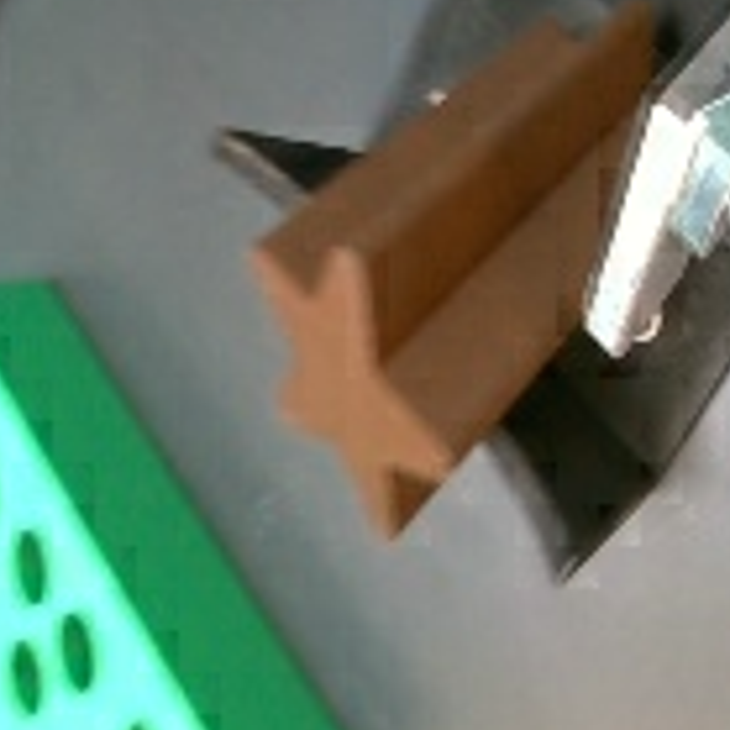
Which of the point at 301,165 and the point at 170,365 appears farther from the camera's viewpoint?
the point at 170,365

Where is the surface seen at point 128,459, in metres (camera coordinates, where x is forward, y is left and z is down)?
(0.328, 0.093, 0.027)

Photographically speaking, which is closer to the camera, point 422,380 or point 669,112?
point 669,112

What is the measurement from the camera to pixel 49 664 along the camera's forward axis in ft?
1.004

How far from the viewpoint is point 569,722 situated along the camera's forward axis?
0.826 feet

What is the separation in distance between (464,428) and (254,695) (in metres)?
0.168

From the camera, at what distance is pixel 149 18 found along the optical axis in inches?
12.92

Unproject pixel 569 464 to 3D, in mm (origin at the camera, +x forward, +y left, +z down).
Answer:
(198, -49, 18)

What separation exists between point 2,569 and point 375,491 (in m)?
0.210

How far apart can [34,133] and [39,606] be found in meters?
0.162

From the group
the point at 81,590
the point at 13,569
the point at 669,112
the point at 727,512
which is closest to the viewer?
the point at 669,112

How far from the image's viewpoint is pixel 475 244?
0.538ft

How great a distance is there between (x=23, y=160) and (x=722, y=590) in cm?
31.9

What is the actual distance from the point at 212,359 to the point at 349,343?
17.8 centimetres

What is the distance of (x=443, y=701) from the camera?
0.904ft

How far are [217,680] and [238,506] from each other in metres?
0.052

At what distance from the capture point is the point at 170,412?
1.099 ft

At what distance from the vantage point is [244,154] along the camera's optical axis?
8.46 inches

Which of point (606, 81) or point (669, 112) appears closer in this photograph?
point (669, 112)

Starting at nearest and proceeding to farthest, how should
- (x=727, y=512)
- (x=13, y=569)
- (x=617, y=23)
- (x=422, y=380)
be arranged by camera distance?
(x=422, y=380) → (x=617, y=23) → (x=727, y=512) → (x=13, y=569)

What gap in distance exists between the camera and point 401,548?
0.920ft

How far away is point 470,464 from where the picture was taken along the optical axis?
0.264 m

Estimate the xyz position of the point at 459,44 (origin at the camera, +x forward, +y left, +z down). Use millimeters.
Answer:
(247, -29, -74)
